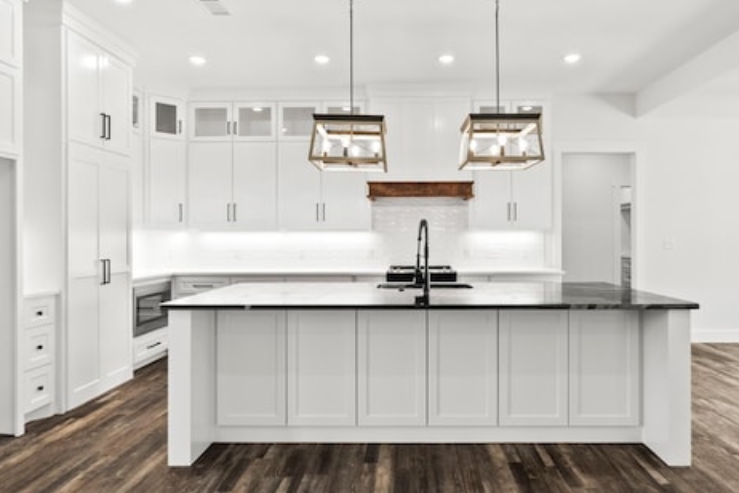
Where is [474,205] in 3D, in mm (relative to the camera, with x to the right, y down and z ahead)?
(1139, -440, 6049)

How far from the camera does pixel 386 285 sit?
3.97 m

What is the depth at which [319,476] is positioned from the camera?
118 inches

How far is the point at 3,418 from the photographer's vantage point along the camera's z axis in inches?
147

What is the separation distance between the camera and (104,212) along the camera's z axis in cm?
460

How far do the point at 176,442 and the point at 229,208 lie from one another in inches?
138

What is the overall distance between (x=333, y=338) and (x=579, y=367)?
1495mm

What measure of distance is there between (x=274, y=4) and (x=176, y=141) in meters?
2.73

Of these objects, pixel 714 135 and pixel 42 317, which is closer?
pixel 42 317

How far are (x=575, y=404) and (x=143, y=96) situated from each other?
511 cm

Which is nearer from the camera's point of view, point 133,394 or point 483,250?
point 133,394

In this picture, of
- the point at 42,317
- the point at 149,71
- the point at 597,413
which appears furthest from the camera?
the point at 149,71

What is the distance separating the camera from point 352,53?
4.90 m

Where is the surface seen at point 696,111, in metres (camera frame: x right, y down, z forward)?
(3.53, -1.46, 5.88)

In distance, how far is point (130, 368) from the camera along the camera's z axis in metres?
5.04

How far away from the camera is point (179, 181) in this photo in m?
6.26

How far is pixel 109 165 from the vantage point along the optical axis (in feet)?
15.3

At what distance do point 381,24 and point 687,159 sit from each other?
415cm

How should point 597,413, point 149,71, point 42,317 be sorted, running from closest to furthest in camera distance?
point 597,413 → point 42,317 → point 149,71

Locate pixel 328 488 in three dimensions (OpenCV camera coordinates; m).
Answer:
(-0.20, 1.20, 2.83)

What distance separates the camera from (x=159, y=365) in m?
5.65

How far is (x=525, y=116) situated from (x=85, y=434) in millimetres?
3426

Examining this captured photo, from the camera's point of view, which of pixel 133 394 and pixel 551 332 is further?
pixel 133 394
